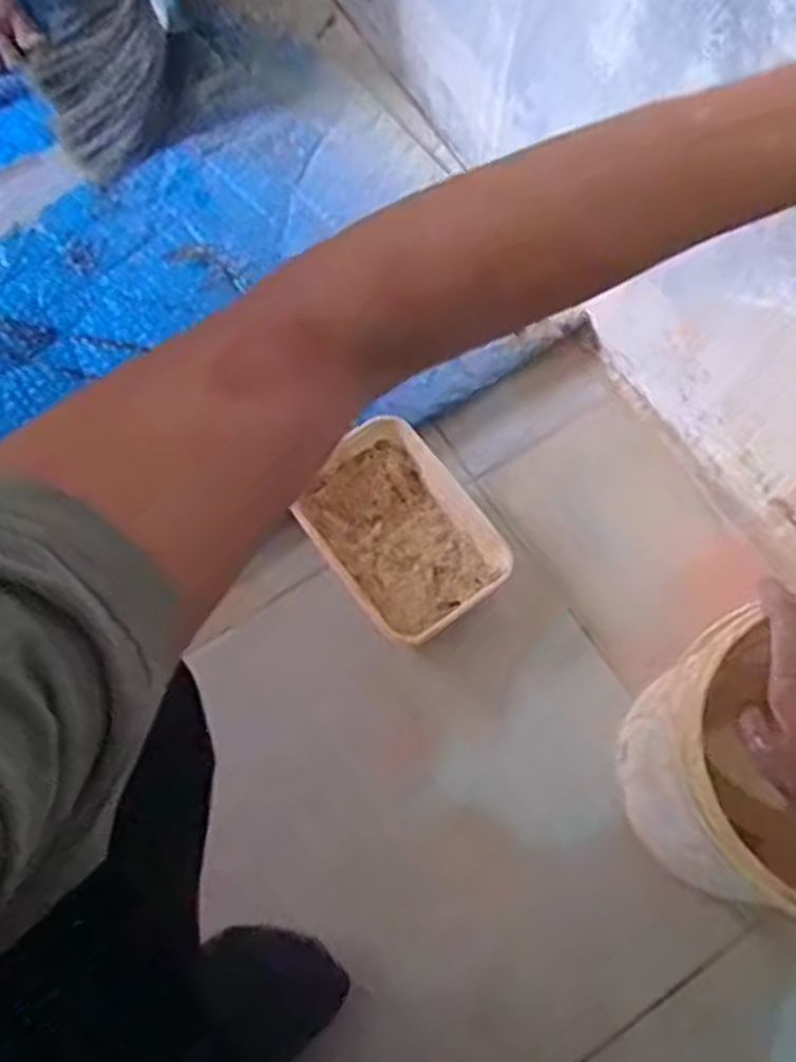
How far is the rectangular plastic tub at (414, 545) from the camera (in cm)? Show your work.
Edges: (334, 449), (466, 614)
True size ≈ 17.2 cm
Size in pixels = √((466 − 334)² + (614 − 449)²) = 211 px
Focal length ≈ 840 px
Depth = focal length × true size / size in pixels = 840 × 17.2 / 211 = 68.5 cm
